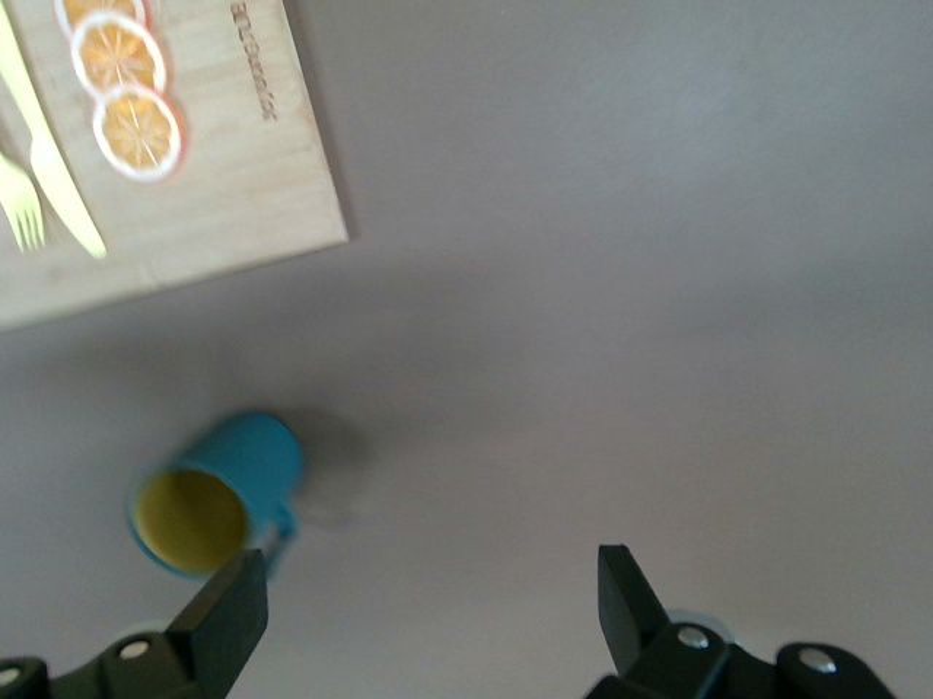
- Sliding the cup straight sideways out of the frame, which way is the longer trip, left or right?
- right
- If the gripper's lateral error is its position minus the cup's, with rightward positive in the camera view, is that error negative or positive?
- positive
